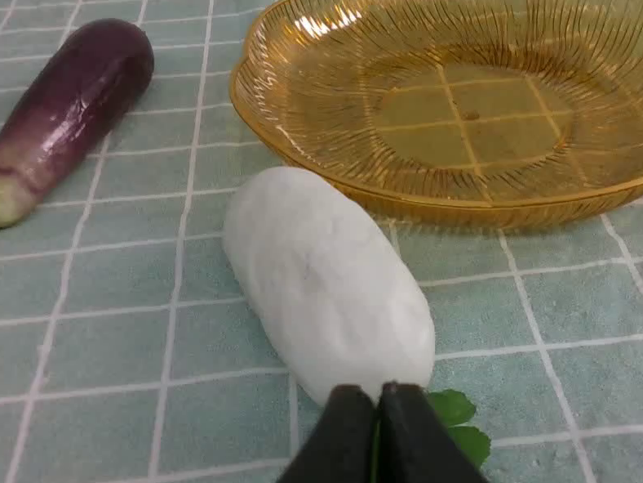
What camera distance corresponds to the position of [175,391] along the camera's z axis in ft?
0.89

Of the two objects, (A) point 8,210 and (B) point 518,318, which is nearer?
(B) point 518,318

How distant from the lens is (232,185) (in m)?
0.36

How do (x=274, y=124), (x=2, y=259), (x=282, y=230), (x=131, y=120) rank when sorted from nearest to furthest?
(x=282, y=230) < (x=2, y=259) < (x=274, y=124) < (x=131, y=120)

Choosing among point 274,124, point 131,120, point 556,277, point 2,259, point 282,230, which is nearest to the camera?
point 282,230

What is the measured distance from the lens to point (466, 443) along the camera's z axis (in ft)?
0.79

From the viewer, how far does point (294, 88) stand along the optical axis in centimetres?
41.5

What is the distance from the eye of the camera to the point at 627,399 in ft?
0.83

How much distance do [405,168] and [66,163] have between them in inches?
6.50

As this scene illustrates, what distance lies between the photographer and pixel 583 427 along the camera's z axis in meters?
0.25

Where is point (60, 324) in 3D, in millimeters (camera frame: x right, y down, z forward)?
(-104, 33, 302)

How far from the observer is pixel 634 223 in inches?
12.59

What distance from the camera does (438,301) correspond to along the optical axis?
29.4cm

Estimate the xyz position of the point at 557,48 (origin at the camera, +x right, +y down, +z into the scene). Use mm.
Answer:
(139, -113, 430)

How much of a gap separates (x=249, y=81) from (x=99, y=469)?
8.21 inches

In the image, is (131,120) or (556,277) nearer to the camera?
(556,277)

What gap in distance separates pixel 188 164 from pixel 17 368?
0.14 m

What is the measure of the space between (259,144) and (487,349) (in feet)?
0.58

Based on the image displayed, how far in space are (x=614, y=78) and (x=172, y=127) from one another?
0.25 meters

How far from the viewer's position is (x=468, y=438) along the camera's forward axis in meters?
0.24

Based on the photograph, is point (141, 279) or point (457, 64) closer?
point (141, 279)

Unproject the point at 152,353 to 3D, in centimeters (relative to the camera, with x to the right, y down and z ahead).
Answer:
(-6.5, 4.3, 28.6)

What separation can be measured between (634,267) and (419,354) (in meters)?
0.12
